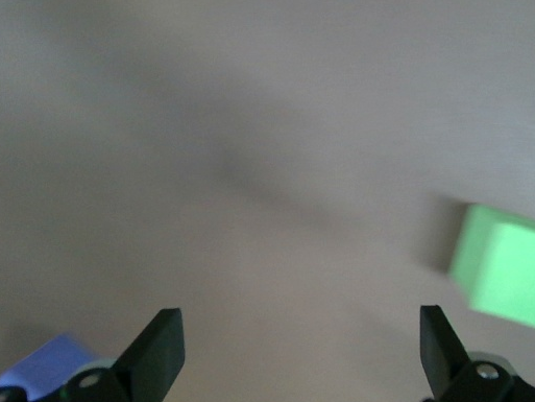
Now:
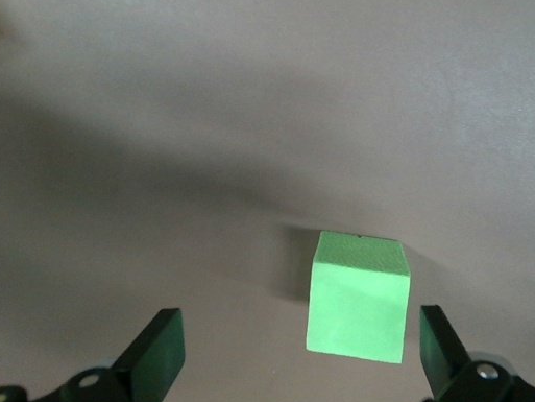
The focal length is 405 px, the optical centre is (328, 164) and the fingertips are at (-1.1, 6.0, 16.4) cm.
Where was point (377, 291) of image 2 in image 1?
out of view
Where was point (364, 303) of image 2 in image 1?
out of view
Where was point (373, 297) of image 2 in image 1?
out of view
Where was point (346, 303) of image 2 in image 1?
[524, 266]
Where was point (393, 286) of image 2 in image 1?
out of view
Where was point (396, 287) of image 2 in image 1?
out of view
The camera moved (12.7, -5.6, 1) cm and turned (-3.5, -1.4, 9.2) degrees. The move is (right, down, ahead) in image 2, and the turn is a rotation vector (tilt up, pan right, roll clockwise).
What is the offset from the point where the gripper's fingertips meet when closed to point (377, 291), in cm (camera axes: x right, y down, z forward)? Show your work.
Same point in image 1: out of view, so can't triangulate
Estimated depth ~ 24.3 cm
Right of the camera = (x - centre x) * depth / focal length = (377 - 328) * 24.3 / 405 = 2.9 cm
Down from the camera = (y - centre y) * depth / focal length = (291 - 164) * 24.3 / 405 = 7.6 cm
From the fingertips = (right, down, depth) - fingertips = (2.9, 7.6, 24.3) - (-1.1, 6.0, 16.4) = (4.0, 1.6, 7.9) cm
Between the fingers? no
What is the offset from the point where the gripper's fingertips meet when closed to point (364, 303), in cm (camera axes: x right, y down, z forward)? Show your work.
Same point in image 1: out of view, so can't triangulate
Estimated depth ~ 24.5 cm
Right of the camera = (x - centre x) * depth / focal length = (364 - 328) * 24.5 / 405 = 2.2 cm
Down from the camera = (y - centre y) * depth / focal length = (303 - 164) * 24.5 / 405 = 8.4 cm
From the fingertips = (right, down, depth) - fingertips = (2.2, 8.4, 24.5) - (-1.1, 6.0, 16.4) = (3.3, 2.4, 8.1) cm
Between the fingers? no
